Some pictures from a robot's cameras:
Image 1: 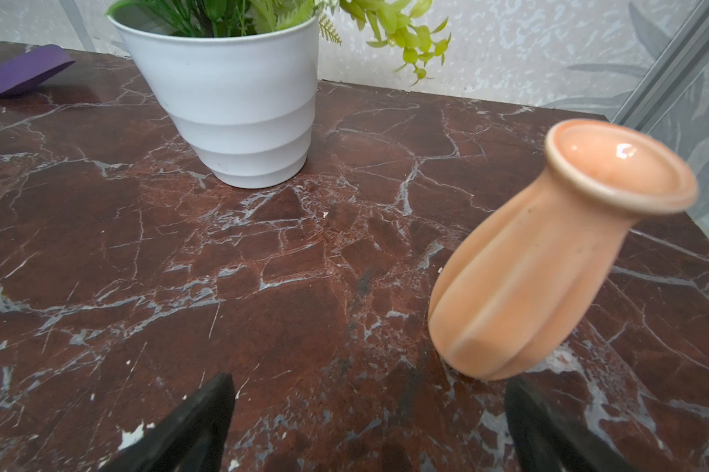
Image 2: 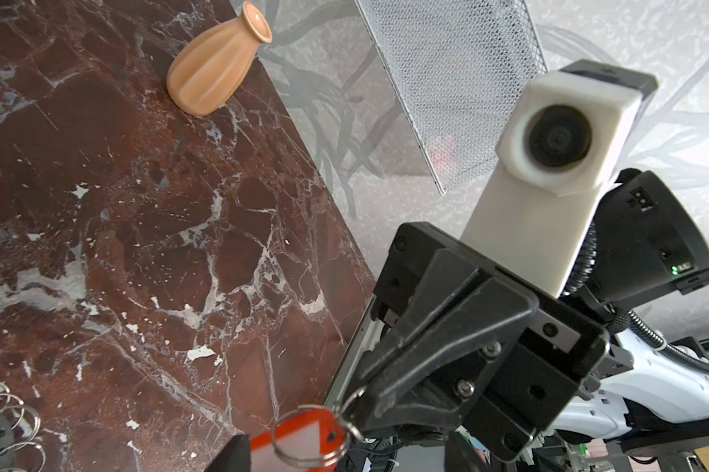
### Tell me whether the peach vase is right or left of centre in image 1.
right

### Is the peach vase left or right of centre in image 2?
left

